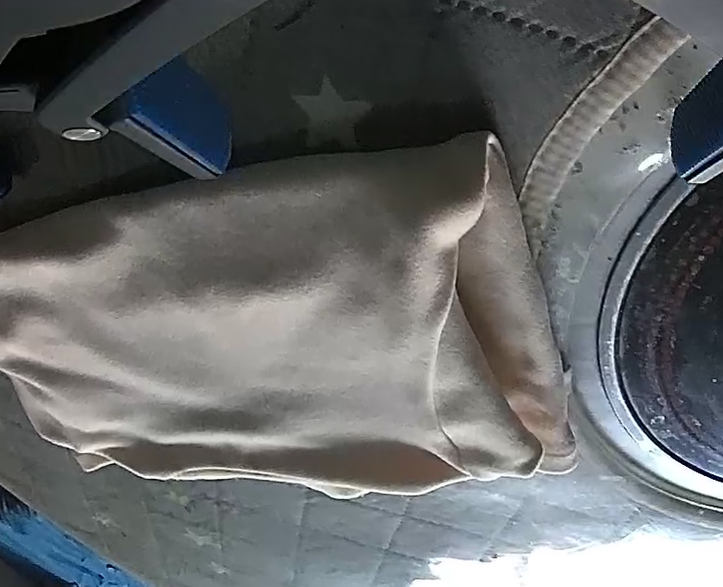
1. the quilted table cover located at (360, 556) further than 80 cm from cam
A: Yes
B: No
B
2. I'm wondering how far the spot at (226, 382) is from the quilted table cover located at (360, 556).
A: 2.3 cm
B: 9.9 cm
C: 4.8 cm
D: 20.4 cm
D
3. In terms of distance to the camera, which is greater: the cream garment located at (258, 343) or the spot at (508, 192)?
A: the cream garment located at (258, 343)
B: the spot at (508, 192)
A
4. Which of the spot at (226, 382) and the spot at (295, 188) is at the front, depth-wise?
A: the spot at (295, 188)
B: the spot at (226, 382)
A
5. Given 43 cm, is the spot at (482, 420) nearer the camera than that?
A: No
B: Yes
B
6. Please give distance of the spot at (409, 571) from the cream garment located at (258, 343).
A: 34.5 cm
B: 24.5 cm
B
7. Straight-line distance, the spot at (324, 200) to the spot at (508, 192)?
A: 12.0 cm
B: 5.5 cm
B
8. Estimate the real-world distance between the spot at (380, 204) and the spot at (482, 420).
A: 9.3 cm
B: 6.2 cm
A
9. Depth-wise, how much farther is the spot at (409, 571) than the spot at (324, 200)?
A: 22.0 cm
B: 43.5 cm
A
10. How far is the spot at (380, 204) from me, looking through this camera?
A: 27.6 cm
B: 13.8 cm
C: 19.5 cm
C
